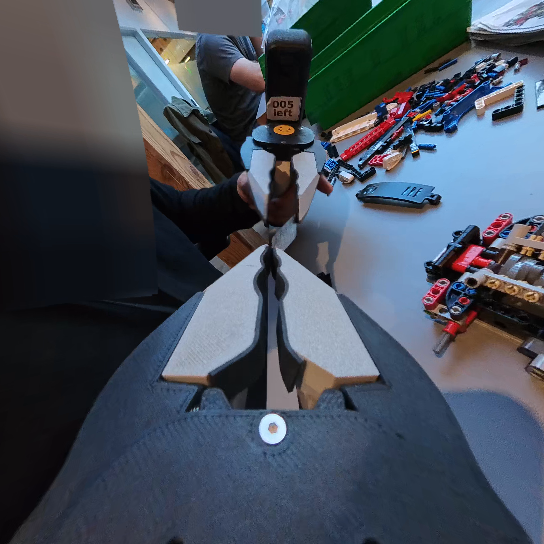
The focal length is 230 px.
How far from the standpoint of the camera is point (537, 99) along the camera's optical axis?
228 mm

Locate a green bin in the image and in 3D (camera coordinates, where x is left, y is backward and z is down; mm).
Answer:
[368, 59], at (-174, -413, -385)

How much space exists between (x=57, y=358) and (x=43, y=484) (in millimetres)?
74

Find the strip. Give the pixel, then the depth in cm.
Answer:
(284, 235), 17.3 cm

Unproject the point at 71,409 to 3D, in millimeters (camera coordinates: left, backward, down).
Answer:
(137, -156, 94)

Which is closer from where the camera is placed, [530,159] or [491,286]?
[491,286]

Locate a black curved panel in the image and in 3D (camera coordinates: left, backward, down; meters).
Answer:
(397, 194), at (-0.138, -0.252, -0.085)

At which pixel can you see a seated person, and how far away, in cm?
(229, 82), 112.0 cm

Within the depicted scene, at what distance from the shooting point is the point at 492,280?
0.13 meters

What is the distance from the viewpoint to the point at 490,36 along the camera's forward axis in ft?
1.06

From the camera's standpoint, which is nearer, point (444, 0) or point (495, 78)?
point (495, 78)

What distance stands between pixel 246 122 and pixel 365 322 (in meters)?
1.52

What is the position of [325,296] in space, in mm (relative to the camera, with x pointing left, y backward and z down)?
(-22, -95, 10)

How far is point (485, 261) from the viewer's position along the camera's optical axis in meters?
0.15

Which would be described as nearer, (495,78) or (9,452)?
(9,452)

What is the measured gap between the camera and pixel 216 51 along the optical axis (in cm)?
104.0

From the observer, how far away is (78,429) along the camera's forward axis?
0.16m

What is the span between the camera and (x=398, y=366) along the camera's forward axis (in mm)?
68

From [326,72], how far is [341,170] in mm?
218

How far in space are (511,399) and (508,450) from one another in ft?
0.08

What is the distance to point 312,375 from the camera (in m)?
0.07
